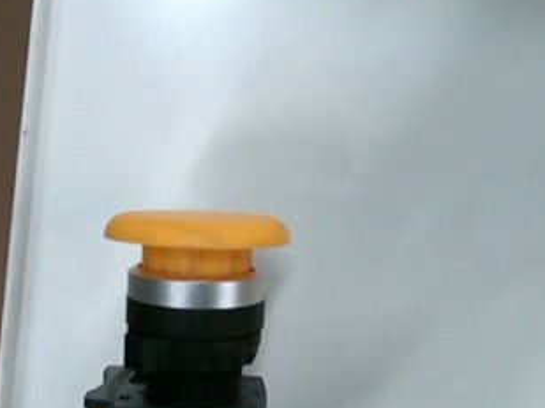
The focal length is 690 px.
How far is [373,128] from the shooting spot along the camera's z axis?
0.22 metres

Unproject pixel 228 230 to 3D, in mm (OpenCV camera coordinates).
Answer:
(-9, 5, 140)

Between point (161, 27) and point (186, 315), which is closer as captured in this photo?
point (186, 315)

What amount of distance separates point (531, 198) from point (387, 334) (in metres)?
0.06

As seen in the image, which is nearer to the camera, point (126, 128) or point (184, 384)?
point (184, 384)

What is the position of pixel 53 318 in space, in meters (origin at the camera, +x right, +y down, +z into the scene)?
(-0.073, 0.038, 0.223)

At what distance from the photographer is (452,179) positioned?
22.3 centimetres

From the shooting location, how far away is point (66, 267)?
0.22 m

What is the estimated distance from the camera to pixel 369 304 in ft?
0.74

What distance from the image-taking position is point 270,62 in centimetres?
21.8

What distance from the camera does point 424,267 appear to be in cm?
22.4

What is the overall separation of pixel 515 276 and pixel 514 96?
0.06 m

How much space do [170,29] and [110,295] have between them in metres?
0.09

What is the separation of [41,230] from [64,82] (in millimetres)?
49

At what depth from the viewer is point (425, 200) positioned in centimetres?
22.3

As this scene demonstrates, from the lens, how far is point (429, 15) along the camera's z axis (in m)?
0.22

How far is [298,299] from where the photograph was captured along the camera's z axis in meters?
0.22

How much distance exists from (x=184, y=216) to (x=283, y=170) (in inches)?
3.18

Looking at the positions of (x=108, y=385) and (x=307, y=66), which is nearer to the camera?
(x=108, y=385)

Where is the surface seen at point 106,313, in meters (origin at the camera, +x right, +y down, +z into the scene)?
(-0.055, 0.036, 0.222)

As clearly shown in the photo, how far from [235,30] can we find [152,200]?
0.06 m
